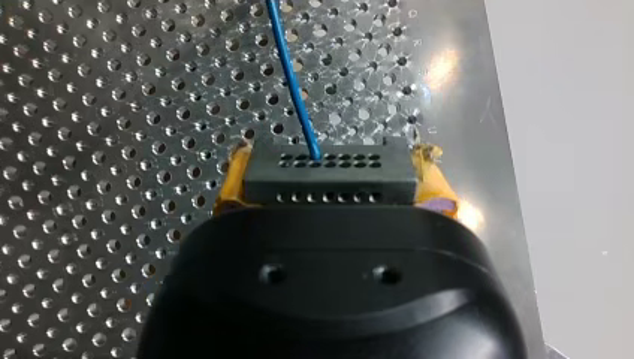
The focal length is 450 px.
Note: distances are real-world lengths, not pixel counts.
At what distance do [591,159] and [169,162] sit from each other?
0.290m

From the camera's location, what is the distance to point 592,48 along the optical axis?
0.312 metres

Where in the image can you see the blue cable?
[293, 90]

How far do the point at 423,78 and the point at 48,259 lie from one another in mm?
279

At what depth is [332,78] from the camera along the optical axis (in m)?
0.303

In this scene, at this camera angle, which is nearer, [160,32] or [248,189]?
[248,189]

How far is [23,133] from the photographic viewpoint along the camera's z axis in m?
0.301

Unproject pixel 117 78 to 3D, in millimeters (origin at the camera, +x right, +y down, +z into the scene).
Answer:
(-133, -71, 302)

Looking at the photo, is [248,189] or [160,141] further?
[160,141]

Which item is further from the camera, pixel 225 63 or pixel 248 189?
pixel 225 63

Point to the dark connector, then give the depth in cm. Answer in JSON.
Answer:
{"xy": [334, 181], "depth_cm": 11.3}

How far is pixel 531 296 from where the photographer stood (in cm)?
30.2

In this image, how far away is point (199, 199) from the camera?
30.2cm

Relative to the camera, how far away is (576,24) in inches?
12.26

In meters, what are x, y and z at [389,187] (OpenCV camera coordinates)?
(0.019, 0.001, 0.114)

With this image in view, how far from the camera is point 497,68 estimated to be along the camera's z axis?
310 millimetres

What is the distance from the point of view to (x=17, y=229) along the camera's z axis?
0.983ft

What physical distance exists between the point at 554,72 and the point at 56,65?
0.339 meters

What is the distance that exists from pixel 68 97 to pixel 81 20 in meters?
0.053
